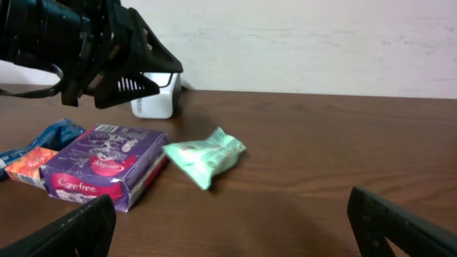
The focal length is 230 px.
If the arm must grab whichever item is horizontally nearer the right edge of the image, which does it take, the barcode at (110, 128) or the packet at (205, 157)? Answer: the packet
From the camera's view, to catch the barcode at (110, 128) before it topples sideways into the packet at (205, 157), put the support on its left or right side? Answer: right
